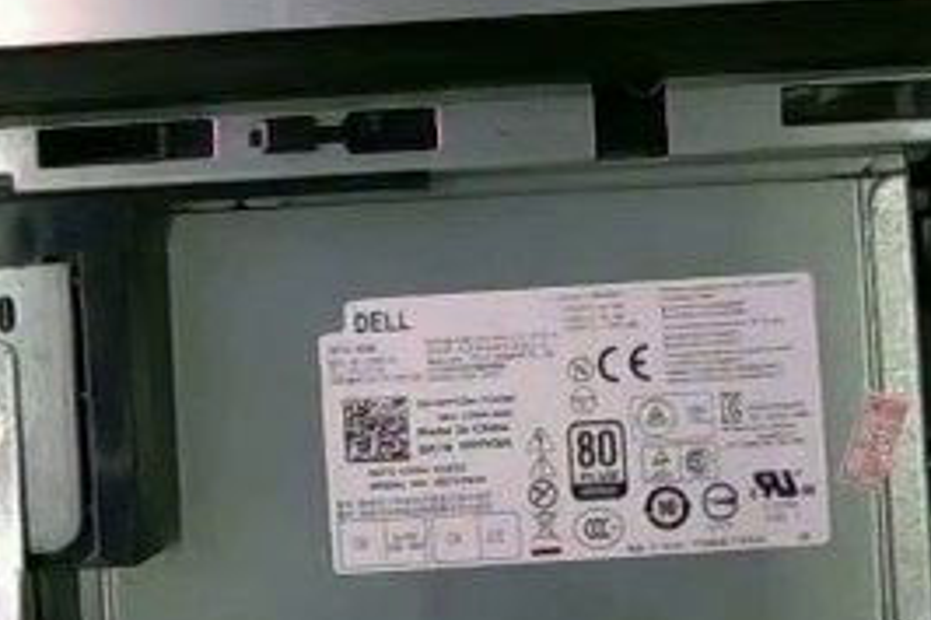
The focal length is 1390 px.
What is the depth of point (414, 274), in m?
0.22
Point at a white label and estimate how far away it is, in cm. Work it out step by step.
Pixel: (642, 418)
Endpoints: (328, 439), (821, 409)
Apparent size = √((821 − 328)² + (439 − 409)²) = 494 px
Real size ≈ 7.7 cm
Depth = focal length × real size / apparent size = 1390 × 7.7 / 494 = 21.7 cm
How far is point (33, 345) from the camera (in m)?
0.21
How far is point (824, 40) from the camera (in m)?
0.20
